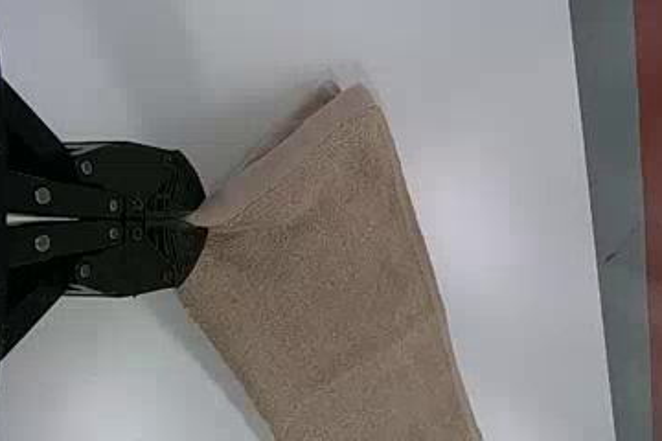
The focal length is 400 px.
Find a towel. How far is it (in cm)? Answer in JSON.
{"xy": [309, 296], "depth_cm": 30.3}
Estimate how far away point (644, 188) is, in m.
1.954
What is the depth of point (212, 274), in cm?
27.0
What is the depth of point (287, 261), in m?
0.289
